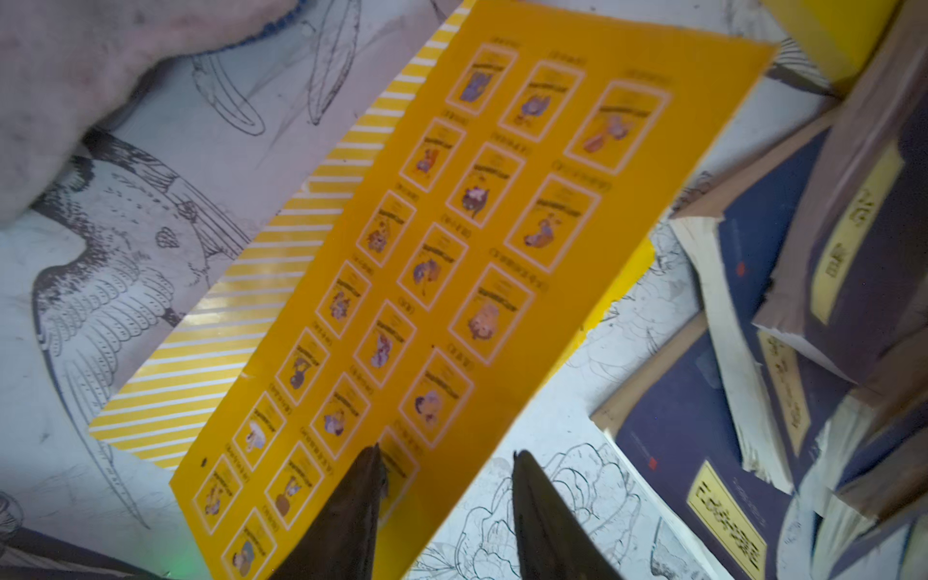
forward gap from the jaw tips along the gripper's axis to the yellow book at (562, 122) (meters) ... 0.042
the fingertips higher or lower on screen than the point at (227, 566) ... higher
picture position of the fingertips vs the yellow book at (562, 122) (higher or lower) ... lower
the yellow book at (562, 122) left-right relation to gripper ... right
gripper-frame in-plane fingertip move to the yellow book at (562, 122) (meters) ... 0.033 right; 0.085 up
